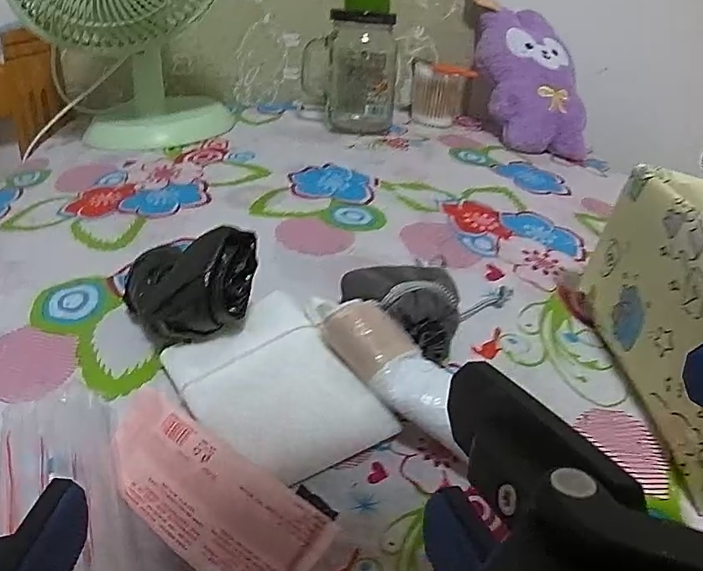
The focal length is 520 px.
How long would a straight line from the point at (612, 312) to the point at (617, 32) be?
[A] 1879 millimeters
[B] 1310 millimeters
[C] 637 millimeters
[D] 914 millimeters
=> [C]
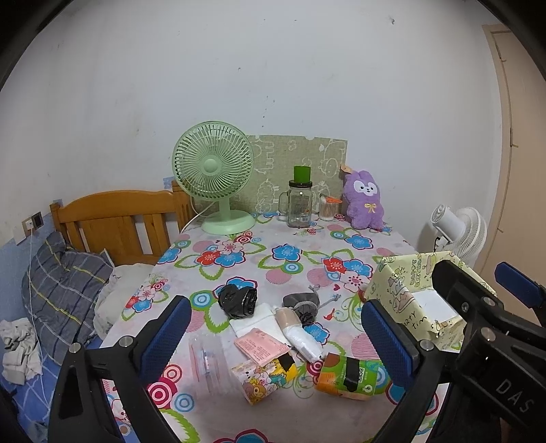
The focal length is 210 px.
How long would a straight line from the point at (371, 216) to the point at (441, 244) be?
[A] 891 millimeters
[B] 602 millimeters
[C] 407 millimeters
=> [C]
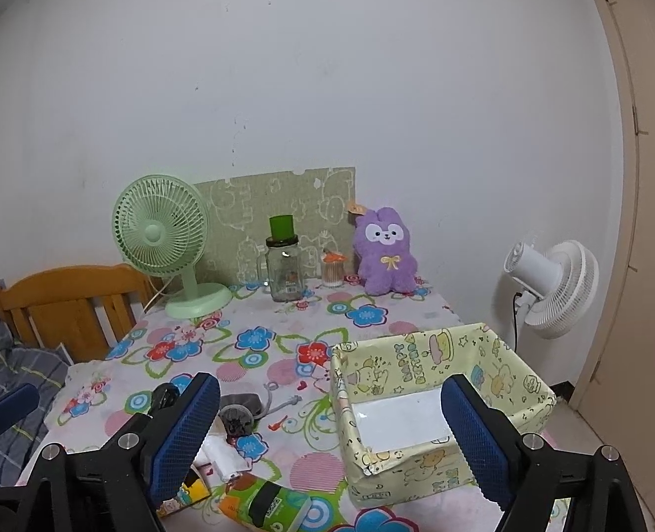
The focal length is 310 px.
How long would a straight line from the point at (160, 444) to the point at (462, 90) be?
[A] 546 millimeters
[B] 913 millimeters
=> [B]
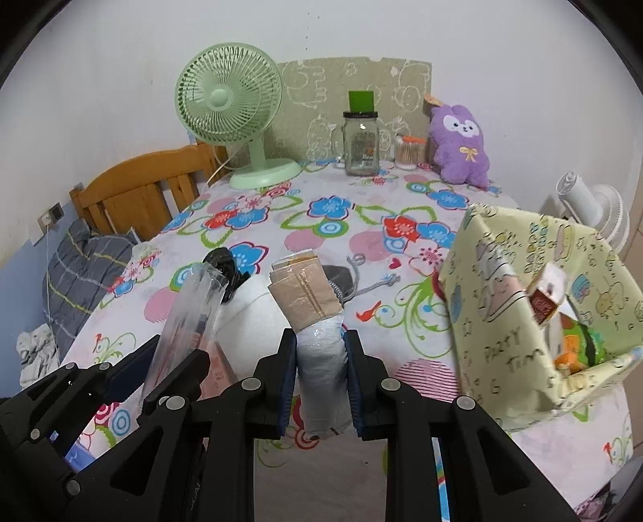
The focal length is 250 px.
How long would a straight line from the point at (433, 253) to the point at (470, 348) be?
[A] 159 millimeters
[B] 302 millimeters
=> [A]
